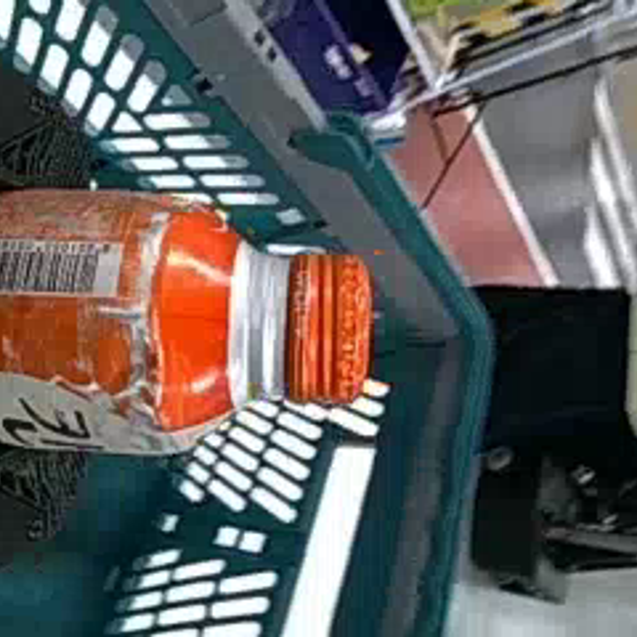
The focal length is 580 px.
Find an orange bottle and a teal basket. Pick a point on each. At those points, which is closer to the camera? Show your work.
Orange bottle: pixel (54, 319), depth ≈ 12.5 cm
Teal basket: pixel (277, 534), depth ≈ 35.1 cm
Compare the depths: 12.5 < 35.1
Answer: orange bottle
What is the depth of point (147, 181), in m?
0.31
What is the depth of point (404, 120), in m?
2.33
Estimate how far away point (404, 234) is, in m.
0.29
